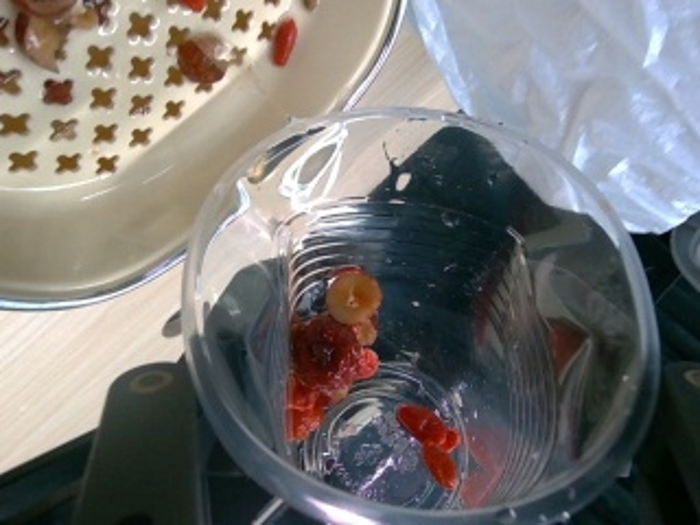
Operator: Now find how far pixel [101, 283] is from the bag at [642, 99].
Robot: 20.3 centimetres.
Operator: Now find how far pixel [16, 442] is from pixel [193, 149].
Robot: 29.1 centimetres.
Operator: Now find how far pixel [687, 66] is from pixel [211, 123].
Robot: 16.4 centimetres.
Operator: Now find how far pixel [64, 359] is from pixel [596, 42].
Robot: 34.2 centimetres.
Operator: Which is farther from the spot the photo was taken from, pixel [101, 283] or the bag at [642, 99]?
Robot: The bag at [642, 99].
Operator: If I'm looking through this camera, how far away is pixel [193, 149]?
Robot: 14.9 centimetres.
